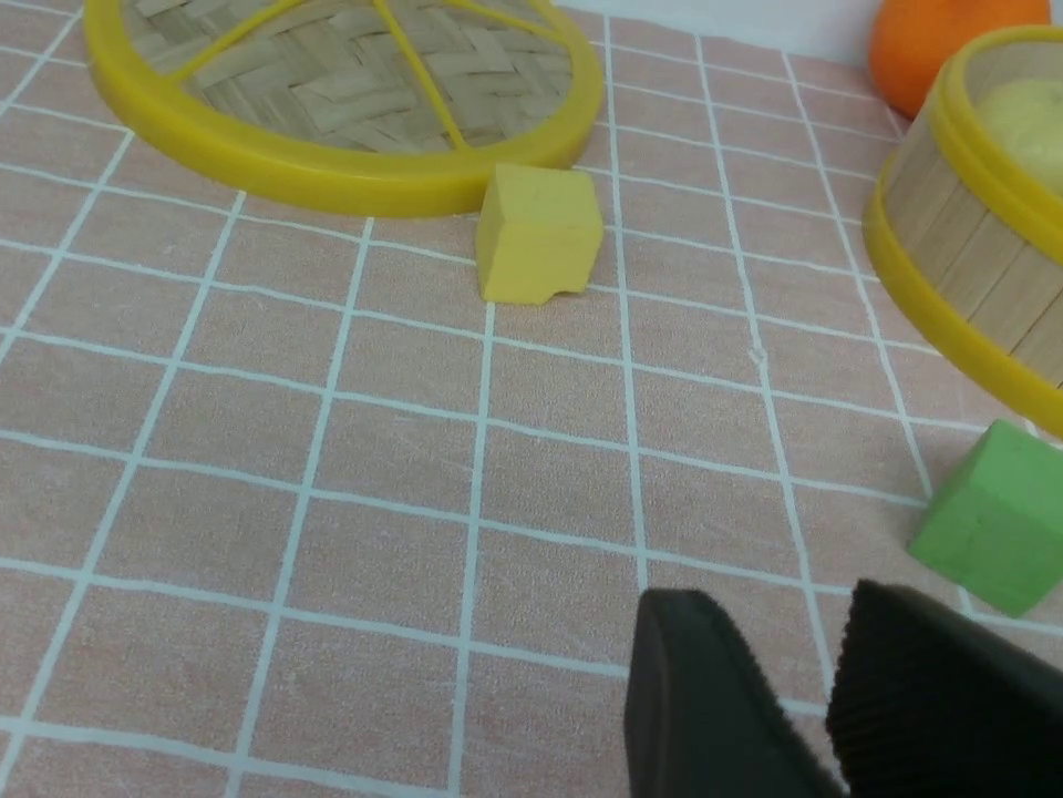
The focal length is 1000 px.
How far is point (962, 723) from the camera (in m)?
0.095
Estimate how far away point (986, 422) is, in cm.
34.6
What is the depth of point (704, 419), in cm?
32.5
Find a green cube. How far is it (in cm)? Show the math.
Pixel: (1004, 518)
Edge pixels: (971, 594), (1059, 449)
Size in pixels = √((1059 − 971)² + (594 − 449)²) = 170 px
True size ≈ 4.8 cm
Depth = focal length × true size ÷ size in pixels = 1000 × 4.8 ÷ 170 = 28.2 cm
